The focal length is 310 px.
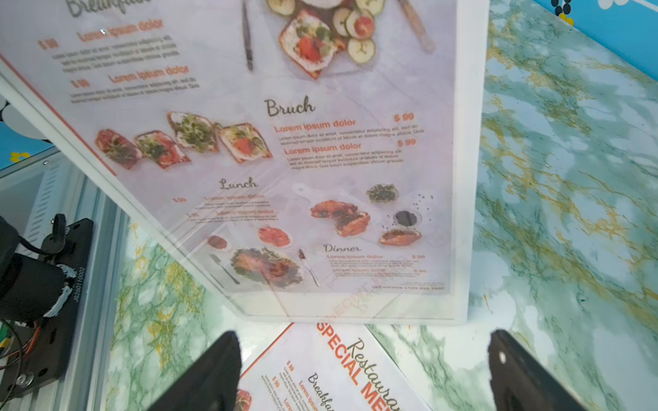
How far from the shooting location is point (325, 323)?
318mm

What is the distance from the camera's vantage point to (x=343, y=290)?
0.258m

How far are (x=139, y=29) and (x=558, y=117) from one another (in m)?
0.419

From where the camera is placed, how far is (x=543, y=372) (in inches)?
3.00

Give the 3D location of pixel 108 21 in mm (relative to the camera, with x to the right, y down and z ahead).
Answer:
(-86, -68, 123)

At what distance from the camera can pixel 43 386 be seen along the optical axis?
0.382 metres

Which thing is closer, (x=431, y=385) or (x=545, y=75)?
(x=431, y=385)

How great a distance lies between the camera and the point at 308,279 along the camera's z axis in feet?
0.821

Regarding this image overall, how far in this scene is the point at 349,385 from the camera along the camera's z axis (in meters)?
0.290

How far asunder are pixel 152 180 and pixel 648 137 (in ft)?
1.537

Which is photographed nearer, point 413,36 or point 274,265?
point 413,36

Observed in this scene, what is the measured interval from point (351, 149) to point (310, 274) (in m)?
0.124

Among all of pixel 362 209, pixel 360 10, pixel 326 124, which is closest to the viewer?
pixel 360 10

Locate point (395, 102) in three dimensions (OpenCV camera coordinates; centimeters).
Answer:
(2.9, -4.2, 12.7)

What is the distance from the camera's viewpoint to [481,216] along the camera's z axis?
1.048 feet

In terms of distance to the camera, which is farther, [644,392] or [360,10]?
[644,392]

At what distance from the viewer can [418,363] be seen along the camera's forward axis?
281 mm

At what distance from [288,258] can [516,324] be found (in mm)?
208

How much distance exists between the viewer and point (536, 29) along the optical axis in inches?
16.32

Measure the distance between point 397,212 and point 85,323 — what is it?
416mm

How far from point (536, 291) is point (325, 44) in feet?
0.928

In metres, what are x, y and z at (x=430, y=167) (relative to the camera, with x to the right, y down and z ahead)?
(0.052, -0.018, 0.149)

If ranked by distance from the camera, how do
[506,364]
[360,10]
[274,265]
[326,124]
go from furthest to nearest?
1. [274,265]
2. [326,124]
3. [360,10]
4. [506,364]
